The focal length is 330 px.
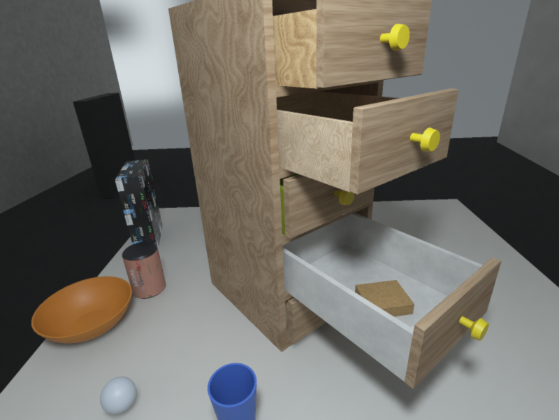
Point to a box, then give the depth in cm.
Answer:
[140, 201], 86.9 cm

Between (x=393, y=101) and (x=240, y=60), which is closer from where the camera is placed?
(x=393, y=101)

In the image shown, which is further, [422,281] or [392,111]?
[422,281]

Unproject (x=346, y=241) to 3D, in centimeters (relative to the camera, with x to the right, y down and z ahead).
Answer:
(13.8, 6.5, 68.5)

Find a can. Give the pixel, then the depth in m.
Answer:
(144,269), 0.720 m

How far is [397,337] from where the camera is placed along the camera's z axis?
1.291 feet

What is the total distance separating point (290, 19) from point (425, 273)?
1.422 ft

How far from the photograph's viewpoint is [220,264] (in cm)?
71.4

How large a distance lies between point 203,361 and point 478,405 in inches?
17.44

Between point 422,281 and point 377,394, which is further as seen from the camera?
point 422,281

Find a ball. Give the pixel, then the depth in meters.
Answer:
[118, 395], 0.493 meters

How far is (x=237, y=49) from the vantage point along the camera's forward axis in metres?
0.437

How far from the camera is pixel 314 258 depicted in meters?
0.636

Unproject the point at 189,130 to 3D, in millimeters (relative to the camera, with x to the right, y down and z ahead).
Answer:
(-169, -150, 632)

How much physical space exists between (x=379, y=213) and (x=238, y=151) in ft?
2.296

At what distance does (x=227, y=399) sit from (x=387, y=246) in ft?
1.186

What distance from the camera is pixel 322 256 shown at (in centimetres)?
65.1

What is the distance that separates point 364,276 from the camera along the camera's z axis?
591 millimetres

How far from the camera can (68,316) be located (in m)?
0.696

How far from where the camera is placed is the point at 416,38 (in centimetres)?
43.9
